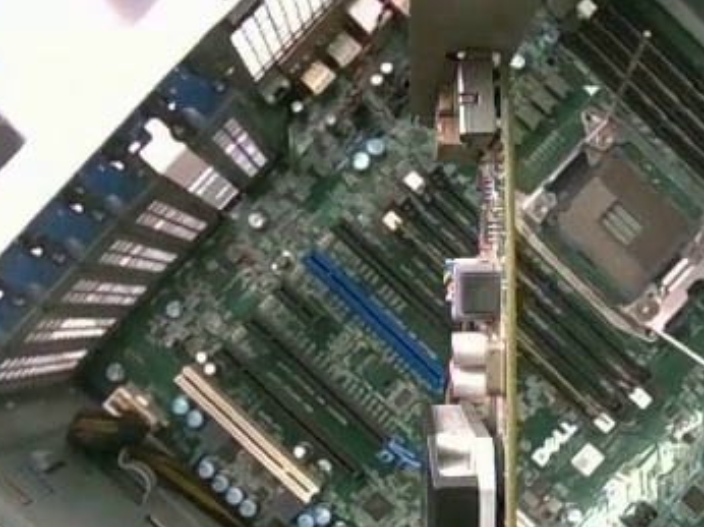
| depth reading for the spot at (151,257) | 0.357 m |
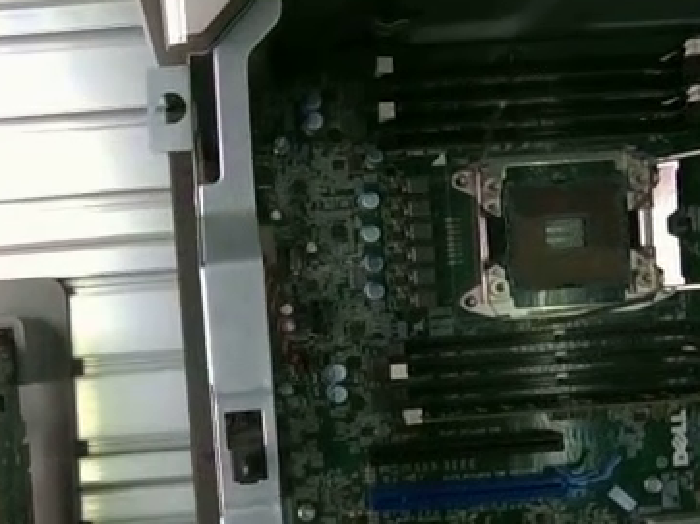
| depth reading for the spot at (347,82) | 0.366 m |
